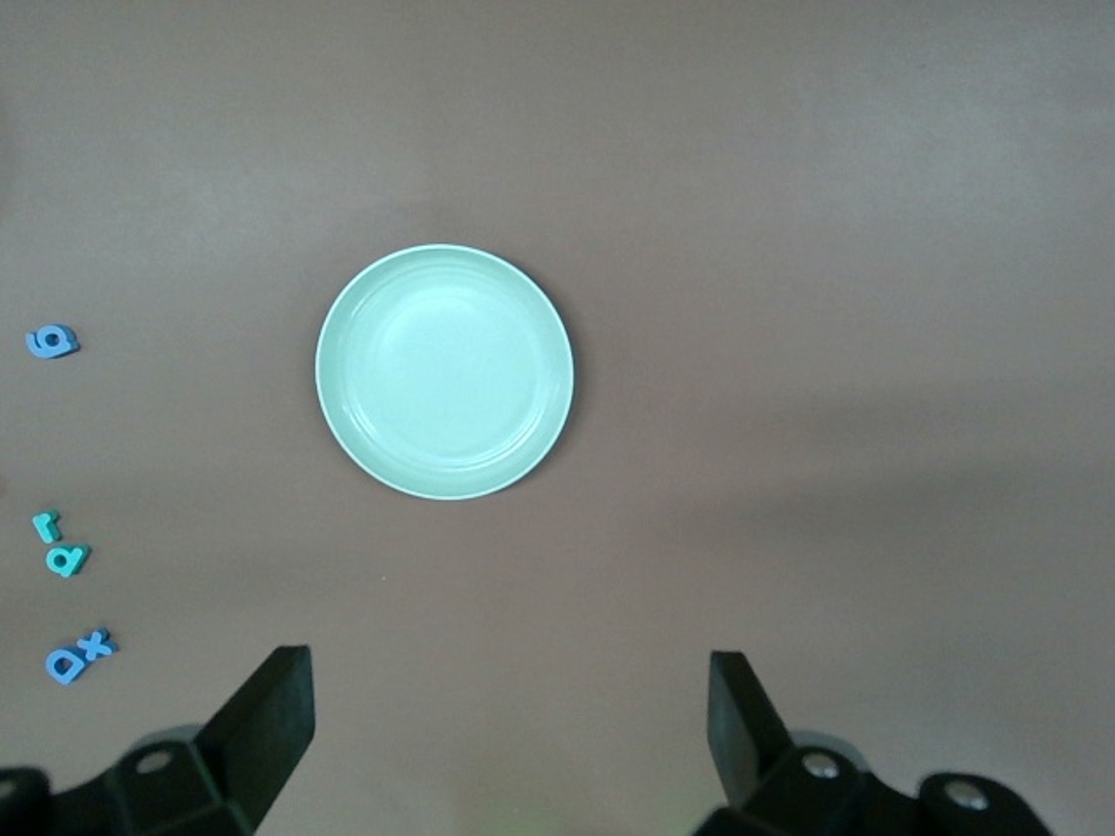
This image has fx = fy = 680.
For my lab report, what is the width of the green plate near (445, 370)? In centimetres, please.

Around 19.9 centimetres, I'd say.

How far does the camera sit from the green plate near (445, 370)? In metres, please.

Estimated at 0.538 metres.

